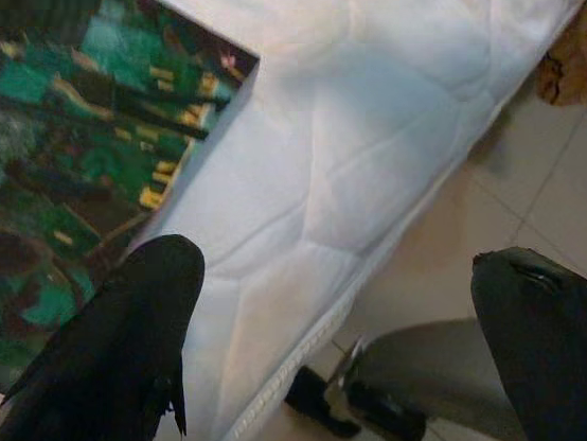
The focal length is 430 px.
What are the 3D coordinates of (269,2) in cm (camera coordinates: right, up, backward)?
(-1.2, 10.7, -21.3)

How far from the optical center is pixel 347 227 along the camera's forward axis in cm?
19.6

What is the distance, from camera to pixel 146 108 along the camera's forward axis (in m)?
0.163

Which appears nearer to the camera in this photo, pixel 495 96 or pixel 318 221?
pixel 318 221

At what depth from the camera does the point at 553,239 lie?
36.52 inches

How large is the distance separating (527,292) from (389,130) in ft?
0.489

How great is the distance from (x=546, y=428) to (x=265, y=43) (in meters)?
0.184

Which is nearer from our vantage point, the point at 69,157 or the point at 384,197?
the point at 69,157

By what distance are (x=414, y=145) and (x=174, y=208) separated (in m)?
0.132

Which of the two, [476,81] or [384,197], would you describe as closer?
[384,197]

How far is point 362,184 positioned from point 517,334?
0.129 meters

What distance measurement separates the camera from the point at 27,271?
0.130 metres

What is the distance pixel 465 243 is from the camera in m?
0.862

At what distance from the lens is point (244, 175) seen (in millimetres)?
172

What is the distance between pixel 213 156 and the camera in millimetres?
168

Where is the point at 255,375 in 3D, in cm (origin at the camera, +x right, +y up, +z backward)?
(-1.5, -6.2, -17.2)

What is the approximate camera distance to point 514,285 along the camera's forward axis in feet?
0.270
